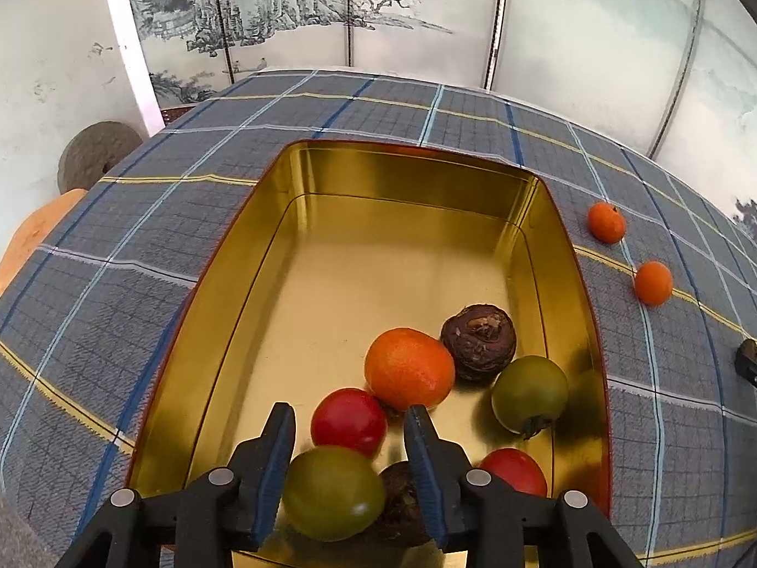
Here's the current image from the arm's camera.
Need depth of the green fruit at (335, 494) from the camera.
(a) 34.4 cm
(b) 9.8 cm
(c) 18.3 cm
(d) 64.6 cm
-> (b)
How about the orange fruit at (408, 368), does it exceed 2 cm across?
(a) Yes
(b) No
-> (a)
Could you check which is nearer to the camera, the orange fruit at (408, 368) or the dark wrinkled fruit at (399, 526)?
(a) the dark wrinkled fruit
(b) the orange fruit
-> (a)
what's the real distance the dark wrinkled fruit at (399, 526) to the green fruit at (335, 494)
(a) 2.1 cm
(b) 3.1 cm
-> (b)
